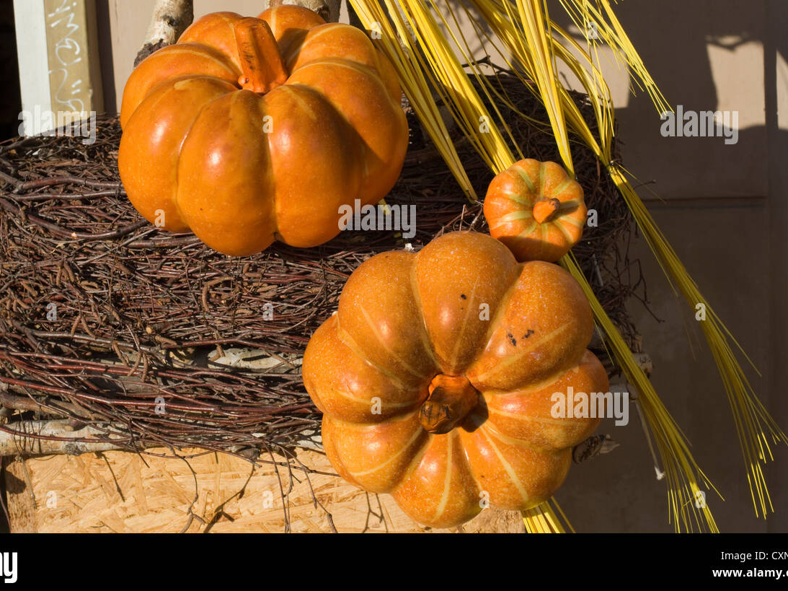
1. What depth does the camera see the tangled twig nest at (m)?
approx. 0.825 m
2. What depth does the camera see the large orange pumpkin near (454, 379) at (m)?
approx. 0.723 m
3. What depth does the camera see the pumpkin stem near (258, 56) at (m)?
approx. 0.774 m
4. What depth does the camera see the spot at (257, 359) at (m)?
approx. 0.836 m
